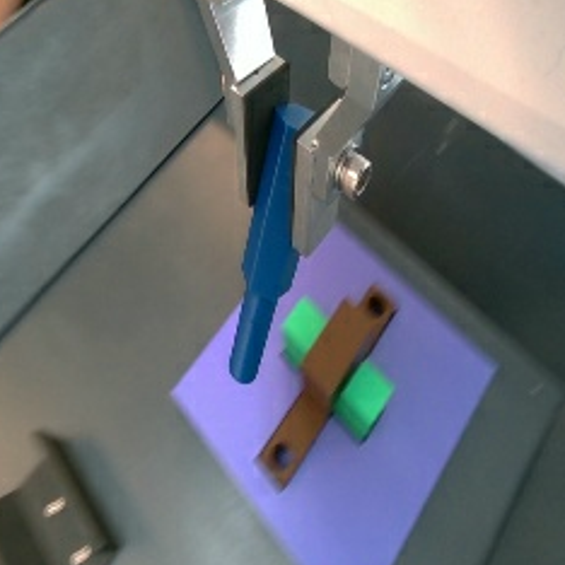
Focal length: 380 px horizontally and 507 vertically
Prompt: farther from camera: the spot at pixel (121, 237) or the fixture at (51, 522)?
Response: The spot at pixel (121, 237) is farther.

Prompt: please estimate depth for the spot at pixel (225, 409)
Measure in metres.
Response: The camera is 0.374m from the spot at pixel (225, 409).

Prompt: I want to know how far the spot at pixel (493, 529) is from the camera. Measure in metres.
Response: Around 0.377m.

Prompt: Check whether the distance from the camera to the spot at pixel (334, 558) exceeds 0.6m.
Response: no

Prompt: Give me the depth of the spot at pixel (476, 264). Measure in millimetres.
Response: About 428mm.

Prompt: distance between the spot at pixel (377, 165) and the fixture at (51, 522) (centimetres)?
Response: I get 47.6cm.

